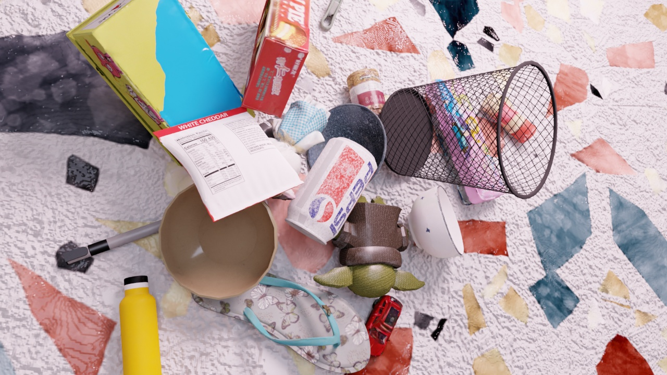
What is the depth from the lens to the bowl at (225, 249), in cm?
62.2
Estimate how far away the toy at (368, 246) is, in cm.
71.0
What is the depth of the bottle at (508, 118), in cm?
90.1
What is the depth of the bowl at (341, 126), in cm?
74.8
